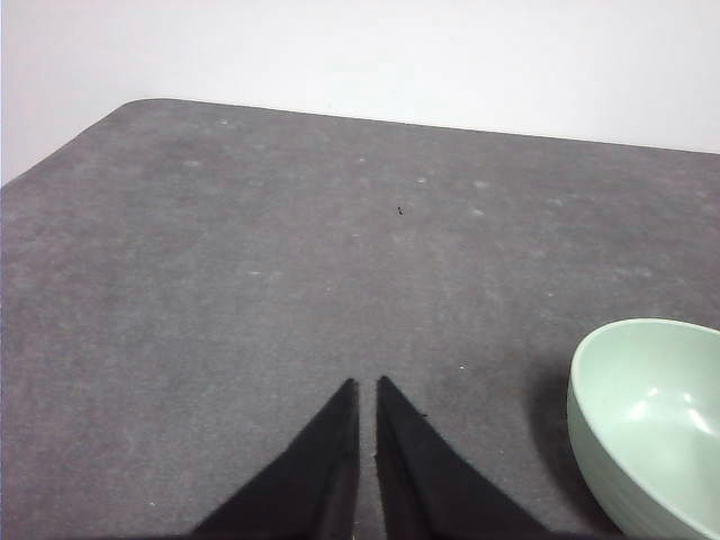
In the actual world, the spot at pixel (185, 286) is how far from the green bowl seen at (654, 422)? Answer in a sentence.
The Euclidean distance from the spot at pixel (185, 286) to the green bowl seen at (654, 422) measures 302 mm.
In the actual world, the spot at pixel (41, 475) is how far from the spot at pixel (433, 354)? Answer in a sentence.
The Euclidean distance from the spot at pixel (41, 475) to the spot at pixel (433, 354) measures 210 mm.
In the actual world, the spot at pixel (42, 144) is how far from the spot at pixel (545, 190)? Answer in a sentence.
The Euclidean distance from the spot at pixel (42, 144) to the spot at pixel (545, 190) measures 677 mm.
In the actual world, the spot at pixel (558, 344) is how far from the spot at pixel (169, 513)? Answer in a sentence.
The Euclidean distance from the spot at pixel (558, 344) to the spot at pixel (169, 513) measures 248 mm.
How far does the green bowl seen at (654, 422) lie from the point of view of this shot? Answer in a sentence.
From the lens, the green bowl seen at (654, 422) is about 286 mm away.
